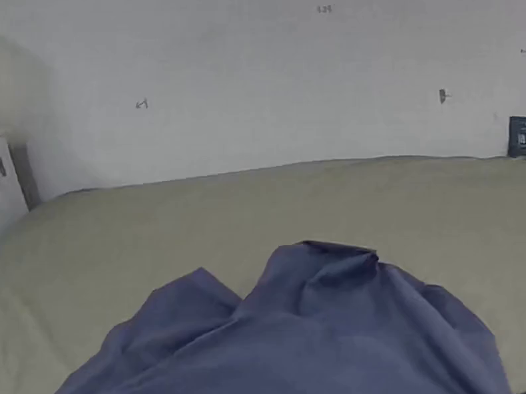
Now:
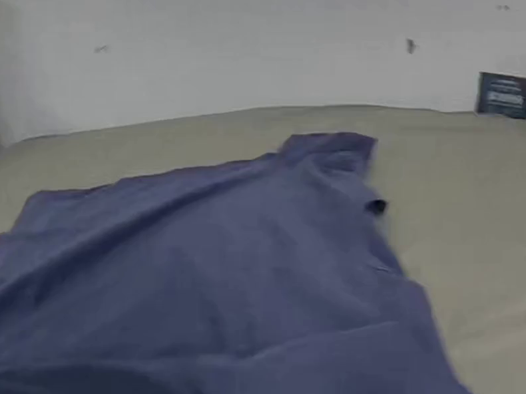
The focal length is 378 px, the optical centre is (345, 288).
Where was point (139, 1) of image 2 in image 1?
[177, 58]
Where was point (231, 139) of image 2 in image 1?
[284, 196]
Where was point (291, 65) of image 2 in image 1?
[329, 119]
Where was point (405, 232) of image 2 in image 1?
[474, 287]
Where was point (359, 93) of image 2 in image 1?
[396, 144]
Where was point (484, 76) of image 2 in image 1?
[513, 120]
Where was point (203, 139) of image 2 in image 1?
[256, 196]
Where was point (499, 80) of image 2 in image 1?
out of view
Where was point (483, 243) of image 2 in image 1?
out of view
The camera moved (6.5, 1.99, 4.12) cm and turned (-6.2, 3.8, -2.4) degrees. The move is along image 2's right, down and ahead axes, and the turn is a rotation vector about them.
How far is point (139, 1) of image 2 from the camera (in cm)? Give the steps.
Same point in image 1: (177, 58)
Lens distortion: too large to triangulate
Depth ≈ 82.2 cm
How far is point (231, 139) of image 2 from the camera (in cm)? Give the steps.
Same point in image 1: (284, 196)
Lens distortion: too large to triangulate
Depth ≈ 75.0 cm
